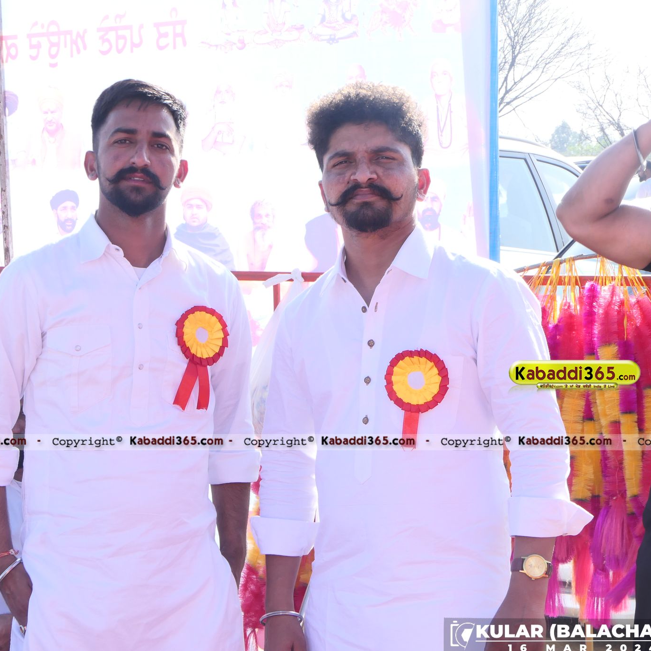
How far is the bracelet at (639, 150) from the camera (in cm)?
312.0
